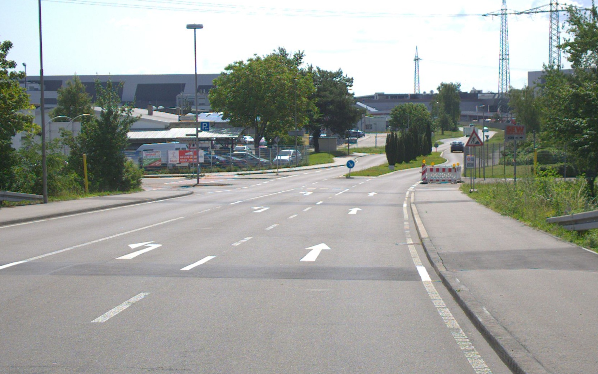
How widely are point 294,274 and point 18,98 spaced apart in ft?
84.6

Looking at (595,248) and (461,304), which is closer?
(461,304)

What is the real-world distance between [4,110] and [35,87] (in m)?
3.86

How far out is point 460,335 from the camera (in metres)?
11.1

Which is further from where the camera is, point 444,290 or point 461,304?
point 444,290

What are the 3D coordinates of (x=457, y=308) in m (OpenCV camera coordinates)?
(1.70, 1.29, 13.19)

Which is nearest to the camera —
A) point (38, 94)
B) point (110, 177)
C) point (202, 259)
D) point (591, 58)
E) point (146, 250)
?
point (202, 259)

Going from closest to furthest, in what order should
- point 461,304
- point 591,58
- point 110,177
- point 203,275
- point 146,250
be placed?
point 461,304, point 203,275, point 146,250, point 591,58, point 110,177

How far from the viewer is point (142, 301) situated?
13697mm

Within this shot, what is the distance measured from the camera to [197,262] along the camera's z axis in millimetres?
18648

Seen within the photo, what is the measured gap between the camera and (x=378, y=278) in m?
16.8

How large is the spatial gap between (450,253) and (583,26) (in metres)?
20.5

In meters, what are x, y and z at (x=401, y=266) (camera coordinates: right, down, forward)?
(1.56, 1.20, 18.74)

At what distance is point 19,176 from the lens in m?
43.2

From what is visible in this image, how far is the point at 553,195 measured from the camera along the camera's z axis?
3165 cm

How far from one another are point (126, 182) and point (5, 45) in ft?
55.8

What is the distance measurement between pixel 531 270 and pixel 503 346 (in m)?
6.56

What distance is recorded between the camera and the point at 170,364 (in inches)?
372

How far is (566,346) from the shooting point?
9.75 m

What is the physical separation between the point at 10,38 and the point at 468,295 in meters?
33.0

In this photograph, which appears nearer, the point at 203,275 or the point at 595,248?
the point at 203,275

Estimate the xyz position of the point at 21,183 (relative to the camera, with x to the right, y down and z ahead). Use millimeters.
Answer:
(-9675, -116, 43104)

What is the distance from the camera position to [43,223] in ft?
99.3
